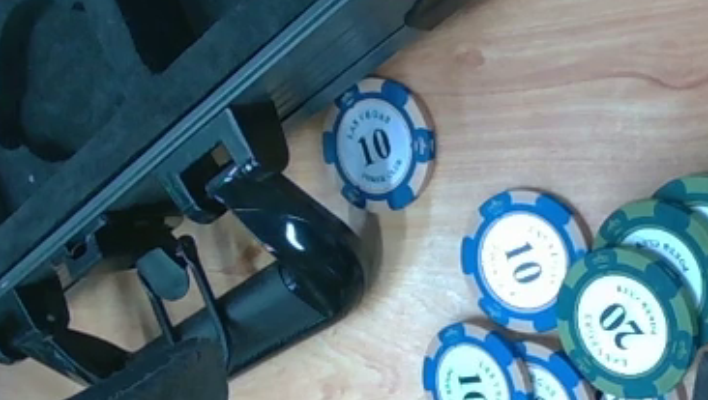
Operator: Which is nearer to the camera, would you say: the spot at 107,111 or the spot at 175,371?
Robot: The spot at 175,371
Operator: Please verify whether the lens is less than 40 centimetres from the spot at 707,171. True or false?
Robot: True
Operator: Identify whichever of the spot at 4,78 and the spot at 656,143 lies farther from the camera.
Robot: The spot at 4,78
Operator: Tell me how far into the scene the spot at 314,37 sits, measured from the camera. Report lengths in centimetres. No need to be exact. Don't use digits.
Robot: Twenty centimetres
